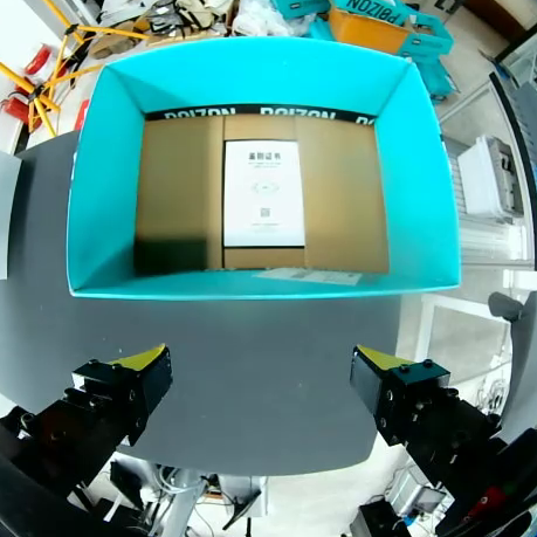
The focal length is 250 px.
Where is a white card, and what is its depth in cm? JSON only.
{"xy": [262, 192], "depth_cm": 34.5}
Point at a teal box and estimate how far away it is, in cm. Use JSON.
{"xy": [262, 93], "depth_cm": 28.6}
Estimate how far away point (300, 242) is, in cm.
34.6
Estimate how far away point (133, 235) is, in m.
0.335
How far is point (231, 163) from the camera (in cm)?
34.3
